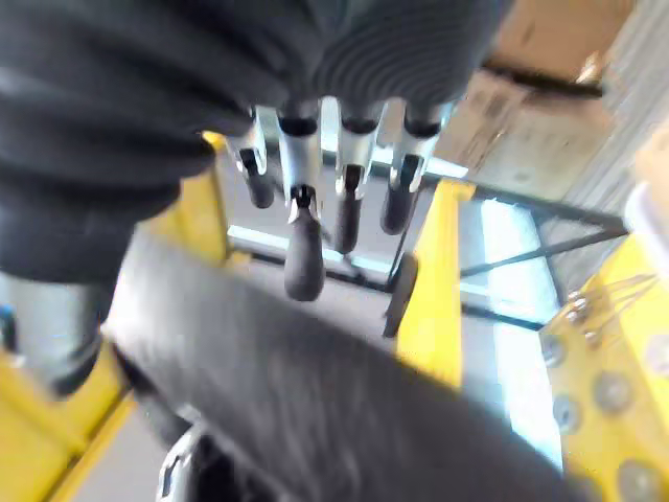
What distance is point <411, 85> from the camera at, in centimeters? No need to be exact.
roughly 10 centimeters
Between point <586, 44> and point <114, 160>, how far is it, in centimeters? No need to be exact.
roughly 184 centimeters
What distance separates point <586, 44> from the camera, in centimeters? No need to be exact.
roughly 127 centimeters
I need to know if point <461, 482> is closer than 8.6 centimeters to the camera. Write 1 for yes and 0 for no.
1
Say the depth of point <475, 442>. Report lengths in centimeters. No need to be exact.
roughly 6 centimeters
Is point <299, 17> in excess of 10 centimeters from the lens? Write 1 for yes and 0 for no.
0
